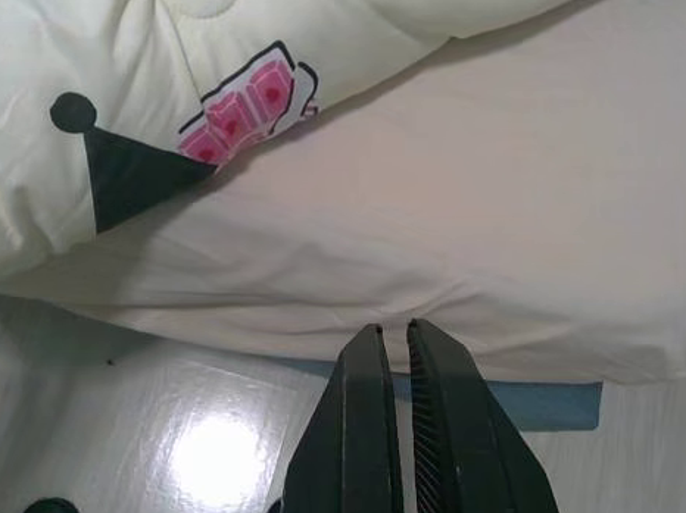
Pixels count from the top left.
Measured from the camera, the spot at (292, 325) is 42.5 cm away.
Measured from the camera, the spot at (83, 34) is 26.0 cm away.
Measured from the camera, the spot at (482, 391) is 8.5 cm away.
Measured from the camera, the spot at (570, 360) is 39.8 cm away.
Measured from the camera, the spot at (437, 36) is 36.9 cm away.
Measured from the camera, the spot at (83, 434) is 67.5 cm away.
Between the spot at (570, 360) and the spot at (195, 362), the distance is 46.1 cm.
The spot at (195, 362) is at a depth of 71.6 cm.
